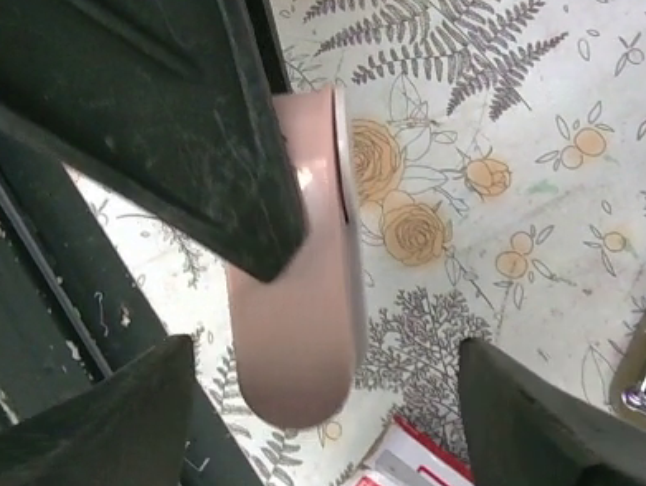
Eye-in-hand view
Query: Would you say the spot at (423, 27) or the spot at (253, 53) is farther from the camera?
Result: spot at (423, 27)
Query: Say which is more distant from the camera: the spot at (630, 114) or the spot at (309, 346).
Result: spot at (630, 114)
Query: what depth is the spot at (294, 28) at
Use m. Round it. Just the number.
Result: 0.31
